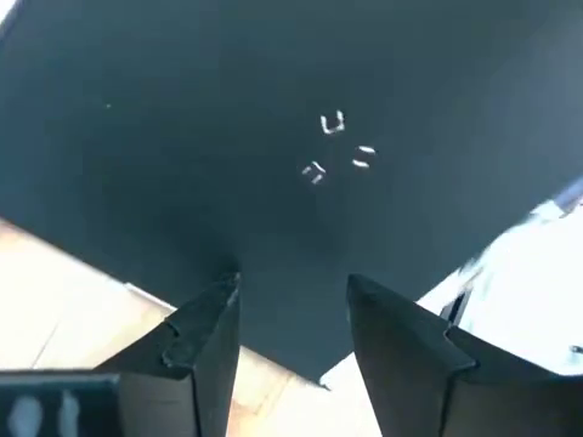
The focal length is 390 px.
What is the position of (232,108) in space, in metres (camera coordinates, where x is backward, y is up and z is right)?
(-0.104, 0.029, -0.016)

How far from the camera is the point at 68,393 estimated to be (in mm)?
33

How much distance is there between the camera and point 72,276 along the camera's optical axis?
0.106 metres

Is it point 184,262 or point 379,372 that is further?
point 184,262

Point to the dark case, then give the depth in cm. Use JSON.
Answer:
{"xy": [233, 158], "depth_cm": 11.0}

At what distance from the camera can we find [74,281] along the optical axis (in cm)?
10.7

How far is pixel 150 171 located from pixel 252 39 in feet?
0.141

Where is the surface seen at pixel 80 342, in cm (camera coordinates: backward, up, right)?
(-11.0, -3.6, -6.2)

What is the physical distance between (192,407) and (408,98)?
10.2cm

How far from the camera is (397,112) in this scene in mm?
120

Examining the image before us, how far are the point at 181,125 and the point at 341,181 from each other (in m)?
0.051

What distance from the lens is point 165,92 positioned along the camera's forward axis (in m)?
0.097

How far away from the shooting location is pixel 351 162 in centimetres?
12.3

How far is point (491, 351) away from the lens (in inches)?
2.65

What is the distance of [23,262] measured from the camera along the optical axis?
98 mm

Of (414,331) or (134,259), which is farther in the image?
(134,259)

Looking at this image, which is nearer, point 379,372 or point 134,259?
point 379,372
